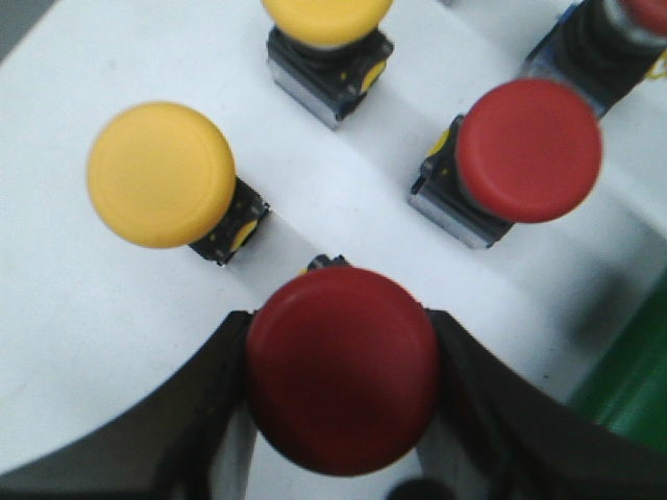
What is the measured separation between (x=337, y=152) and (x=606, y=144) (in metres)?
0.112

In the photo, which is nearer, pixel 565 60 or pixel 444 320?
pixel 444 320

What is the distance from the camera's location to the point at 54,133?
211mm

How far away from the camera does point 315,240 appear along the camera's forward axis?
208 millimetres

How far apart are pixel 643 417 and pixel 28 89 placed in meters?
0.245

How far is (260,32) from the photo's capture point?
0.709 ft

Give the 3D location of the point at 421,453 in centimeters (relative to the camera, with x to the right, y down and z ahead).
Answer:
(2.0, 5.1, 11.6)

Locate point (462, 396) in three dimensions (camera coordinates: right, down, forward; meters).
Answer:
(0.022, 0.029, 0.089)

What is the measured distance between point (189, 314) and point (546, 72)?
167 millimetres

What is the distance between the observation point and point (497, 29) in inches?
8.58

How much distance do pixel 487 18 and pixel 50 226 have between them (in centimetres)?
19.9

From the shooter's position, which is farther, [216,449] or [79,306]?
[79,306]

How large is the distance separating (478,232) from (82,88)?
0.555 ft

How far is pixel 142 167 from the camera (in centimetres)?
13.3

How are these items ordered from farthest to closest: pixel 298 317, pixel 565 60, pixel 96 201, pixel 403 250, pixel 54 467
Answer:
pixel 403 250, pixel 565 60, pixel 96 201, pixel 298 317, pixel 54 467

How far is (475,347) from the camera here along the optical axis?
0.102 meters

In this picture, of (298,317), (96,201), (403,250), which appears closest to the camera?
(298,317)

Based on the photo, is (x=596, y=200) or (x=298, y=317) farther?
(x=596, y=200)

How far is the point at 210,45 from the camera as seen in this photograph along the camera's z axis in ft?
0.707

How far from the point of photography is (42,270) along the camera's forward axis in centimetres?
20.4

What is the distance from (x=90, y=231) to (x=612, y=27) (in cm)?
19.8

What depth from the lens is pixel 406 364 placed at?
0.321ft

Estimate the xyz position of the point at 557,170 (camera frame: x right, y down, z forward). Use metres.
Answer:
(0.059, -0.015, 0.135)
